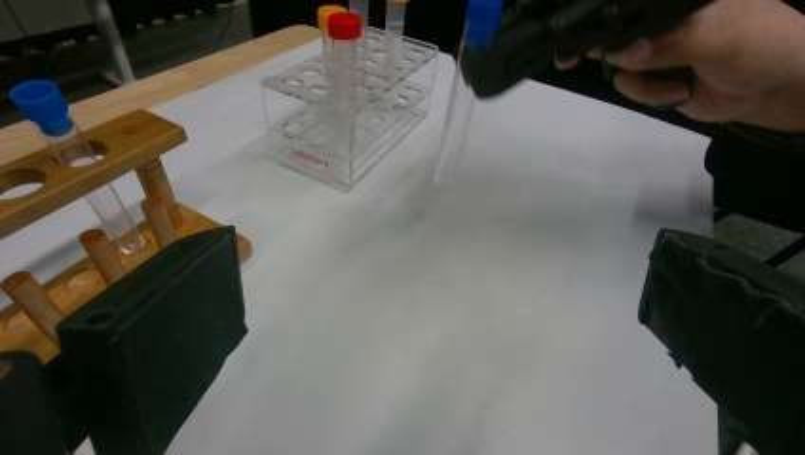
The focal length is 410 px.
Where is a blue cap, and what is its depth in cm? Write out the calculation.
Pixel: (35, 95)
Opposite edges: (29, 118), (60, 94)
Apparent size = √((60 − 29)² + (118 − 94)²) = 39 px
Actual size ≈ 1.6 cm
Depth = focal length × actual size ÷ apparent size = 410 × 1.6 ÷ 39 = 16.8 cm
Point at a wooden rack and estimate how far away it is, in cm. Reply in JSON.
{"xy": [131, 139], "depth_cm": 21.4}
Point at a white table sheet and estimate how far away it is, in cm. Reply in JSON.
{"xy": [449, 338], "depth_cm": 24.5}
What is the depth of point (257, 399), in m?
0.209
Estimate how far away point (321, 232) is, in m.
0.299
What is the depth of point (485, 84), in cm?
20.7
